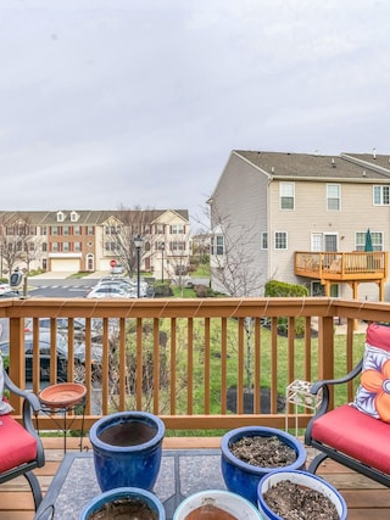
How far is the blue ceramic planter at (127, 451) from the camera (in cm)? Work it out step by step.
Endpoints: (127, 411), (127, 487)
Physical size ≈ 23.7 cm
Size in pixels = 487 − 411 = 76 px
Focal length ≈ 340 px
Distance from the camera = focal length × physical size ÷ size in pixels = 340 × 23.7 ÷ 76 = 106.0 cm
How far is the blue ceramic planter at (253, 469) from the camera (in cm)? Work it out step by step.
Endpoints: (221, 462), (305, 462)
Physical size ≈ 25.5 cm
Size in pixels = 305 − 221 = 84 px
Distance from the camera = focal length × physical size ÷ size in pixels = 340 × 25.5 ÷ 84 = 103.2 cm
